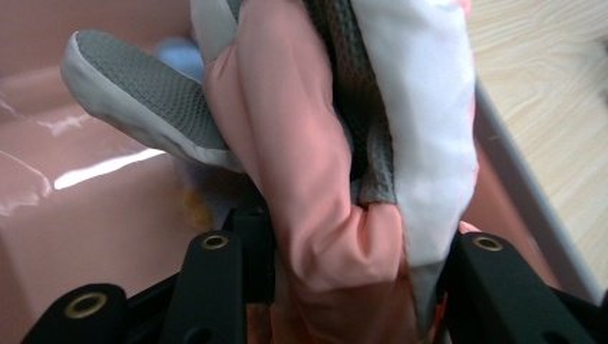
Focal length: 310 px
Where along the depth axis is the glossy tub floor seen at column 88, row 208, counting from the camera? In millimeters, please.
approx. 143 mm

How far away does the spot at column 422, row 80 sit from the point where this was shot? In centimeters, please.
approx. 6.1 cm

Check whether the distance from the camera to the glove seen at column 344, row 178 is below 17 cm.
yes

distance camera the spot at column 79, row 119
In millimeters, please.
approx. 152 mm

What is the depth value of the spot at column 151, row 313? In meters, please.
approx. 0.064 m

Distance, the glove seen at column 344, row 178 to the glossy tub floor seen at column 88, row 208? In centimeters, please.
approx. 13.2 cm

